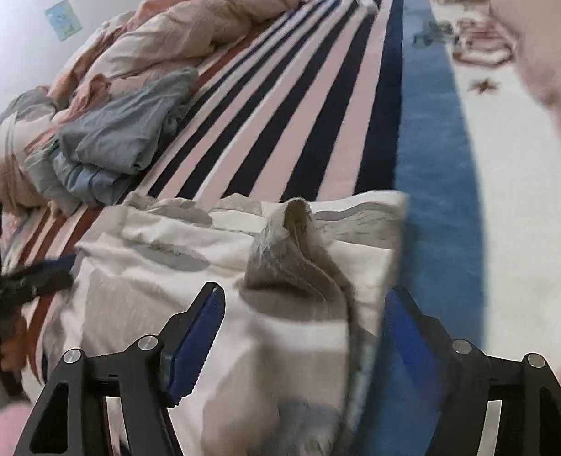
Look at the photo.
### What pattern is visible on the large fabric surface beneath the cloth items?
Stripes

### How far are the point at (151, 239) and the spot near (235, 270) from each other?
3.1 in

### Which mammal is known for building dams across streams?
The beaver

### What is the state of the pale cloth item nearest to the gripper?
It is loosely folded and wrinkled.

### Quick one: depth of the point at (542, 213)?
5.2 in

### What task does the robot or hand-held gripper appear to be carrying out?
Handling or folding fabric items

